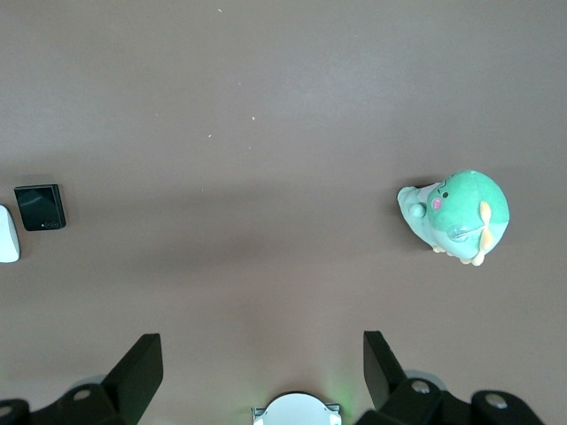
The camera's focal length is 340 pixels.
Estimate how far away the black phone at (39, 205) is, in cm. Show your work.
Real size ~ 8.5 cm
Opposite edges: (35, 185), (45, 230)
Size in pixels = sqrt((45 - 35)**2 + (230 - 185)**2) = 46 px
Distance from the camera = focal length * real size / size in pixels = 340 * 8.5 / 46 = 62.8 cm
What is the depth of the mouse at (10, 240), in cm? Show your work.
Real size ~ 9.4 cm
Opposite edges: (10, 214), (10, 262)
Size in pixels = 262 - 214 = 48 px
Distance from the camera = focal length * real size / size in pixels = 340 * 9.4 / 48 = 66.6 cm
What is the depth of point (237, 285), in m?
0.666
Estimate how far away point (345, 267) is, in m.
0.652
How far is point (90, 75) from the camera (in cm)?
58.1
